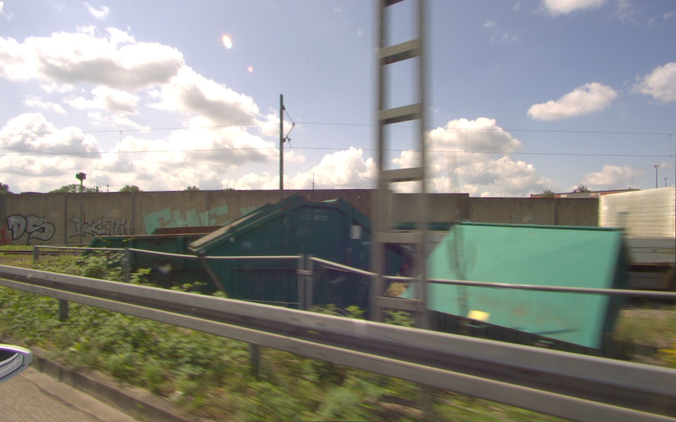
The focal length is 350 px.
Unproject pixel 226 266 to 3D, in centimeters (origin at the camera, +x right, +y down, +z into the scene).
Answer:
(-152, 64, 468)

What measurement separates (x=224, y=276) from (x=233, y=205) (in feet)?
67.3

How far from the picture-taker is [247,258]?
4816 millimetres

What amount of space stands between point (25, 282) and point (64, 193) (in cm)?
2780

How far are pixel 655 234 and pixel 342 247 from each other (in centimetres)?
774

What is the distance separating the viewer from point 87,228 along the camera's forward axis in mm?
26426

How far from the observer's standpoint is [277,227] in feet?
16.5

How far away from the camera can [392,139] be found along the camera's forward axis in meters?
2.26

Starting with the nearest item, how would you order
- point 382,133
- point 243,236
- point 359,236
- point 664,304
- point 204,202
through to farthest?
1. point 382,133
2. point 243,236
3. point 359,236
4. point 664,304
5. point 204,202

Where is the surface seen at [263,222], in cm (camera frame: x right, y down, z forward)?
(-106, 7, 492)

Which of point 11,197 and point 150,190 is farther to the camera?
point 11,197

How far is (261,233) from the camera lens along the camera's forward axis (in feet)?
16.2

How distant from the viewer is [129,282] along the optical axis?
5.56 meters

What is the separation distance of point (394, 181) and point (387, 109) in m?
0.50

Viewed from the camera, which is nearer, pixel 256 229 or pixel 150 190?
pixel 256 229

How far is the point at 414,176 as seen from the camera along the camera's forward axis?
7.08 ft

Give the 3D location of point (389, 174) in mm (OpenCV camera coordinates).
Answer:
(332, -267, 2236)

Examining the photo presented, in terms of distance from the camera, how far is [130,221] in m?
25.6

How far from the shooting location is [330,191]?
2346cm

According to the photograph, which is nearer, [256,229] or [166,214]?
[256,229]

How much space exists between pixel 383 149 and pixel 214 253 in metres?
3.21

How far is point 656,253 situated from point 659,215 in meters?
1.09

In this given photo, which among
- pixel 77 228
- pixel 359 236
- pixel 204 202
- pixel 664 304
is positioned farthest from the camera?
pixel 77 228
